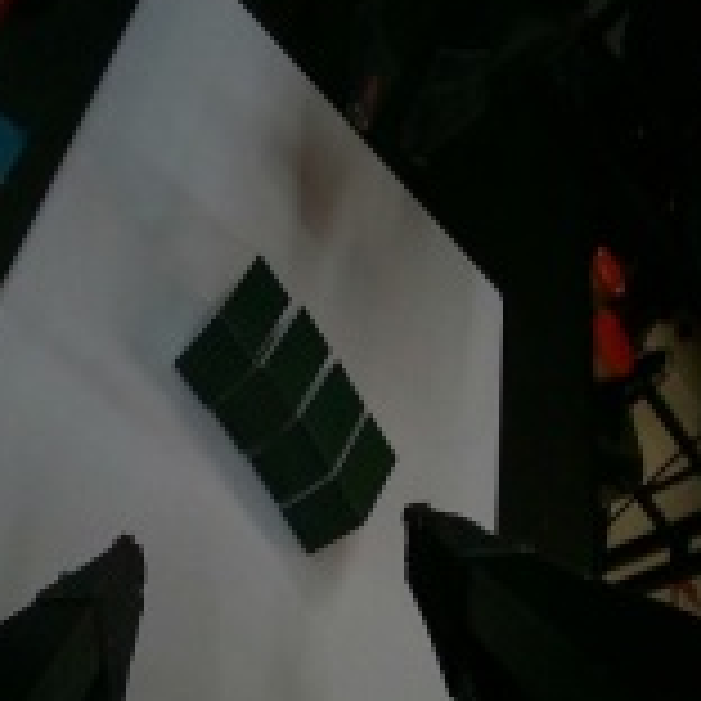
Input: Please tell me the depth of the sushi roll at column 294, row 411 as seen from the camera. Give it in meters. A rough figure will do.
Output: 0.27
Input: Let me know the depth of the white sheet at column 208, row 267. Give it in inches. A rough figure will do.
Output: 13
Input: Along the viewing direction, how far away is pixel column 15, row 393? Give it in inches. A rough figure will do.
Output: 9
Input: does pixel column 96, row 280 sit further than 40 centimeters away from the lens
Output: No
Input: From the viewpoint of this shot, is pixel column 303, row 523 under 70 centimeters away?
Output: Yes
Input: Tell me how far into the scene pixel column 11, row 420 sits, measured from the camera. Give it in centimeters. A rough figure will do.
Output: 23
